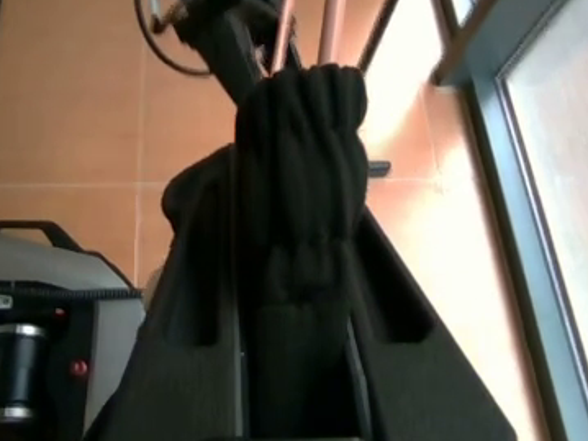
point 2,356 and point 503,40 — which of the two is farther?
point 503,40

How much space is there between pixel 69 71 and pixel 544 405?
1.498 m

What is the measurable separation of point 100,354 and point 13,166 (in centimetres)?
66.4

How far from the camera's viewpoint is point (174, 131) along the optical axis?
1.445 m

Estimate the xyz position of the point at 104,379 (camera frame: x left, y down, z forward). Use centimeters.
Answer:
(35.7, 29.9, 96.1)

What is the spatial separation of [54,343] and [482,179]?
3.660 ft

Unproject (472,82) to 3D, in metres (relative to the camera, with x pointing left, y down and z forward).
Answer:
(-0.491, -0.384, 1.513)

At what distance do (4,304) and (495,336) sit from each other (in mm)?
1088

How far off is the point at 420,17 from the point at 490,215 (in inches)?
25.50

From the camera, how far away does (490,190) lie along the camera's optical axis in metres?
1.433

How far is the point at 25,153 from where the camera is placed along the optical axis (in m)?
1.357

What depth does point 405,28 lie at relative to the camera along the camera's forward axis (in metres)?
1.599

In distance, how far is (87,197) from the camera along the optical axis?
1.343 metres

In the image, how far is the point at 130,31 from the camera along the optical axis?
152.7 cm

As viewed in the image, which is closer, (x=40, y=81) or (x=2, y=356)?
(x=2, y=356)

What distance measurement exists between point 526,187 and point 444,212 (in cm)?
22.3

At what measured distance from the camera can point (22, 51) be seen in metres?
1.452

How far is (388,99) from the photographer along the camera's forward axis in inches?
59.47

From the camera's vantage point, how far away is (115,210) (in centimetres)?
134.5

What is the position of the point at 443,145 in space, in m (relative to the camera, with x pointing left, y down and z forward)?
(-0.396, -0.204, 1.465)
